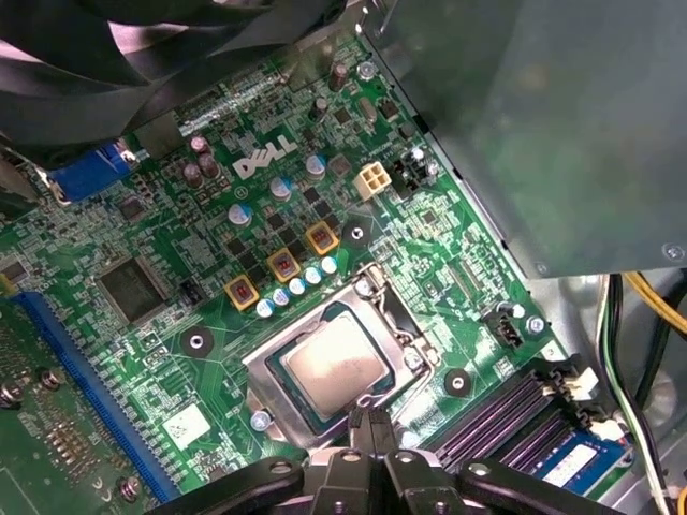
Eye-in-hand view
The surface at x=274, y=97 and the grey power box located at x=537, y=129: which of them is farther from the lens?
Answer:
surface at x=274, y=97
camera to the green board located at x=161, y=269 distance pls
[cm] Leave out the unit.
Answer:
16.0
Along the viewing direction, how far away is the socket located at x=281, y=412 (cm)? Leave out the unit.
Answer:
16.0
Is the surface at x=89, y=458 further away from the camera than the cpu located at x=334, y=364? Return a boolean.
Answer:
false
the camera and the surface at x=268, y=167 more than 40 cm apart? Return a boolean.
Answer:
false
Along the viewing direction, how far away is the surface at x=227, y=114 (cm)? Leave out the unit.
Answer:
17.0
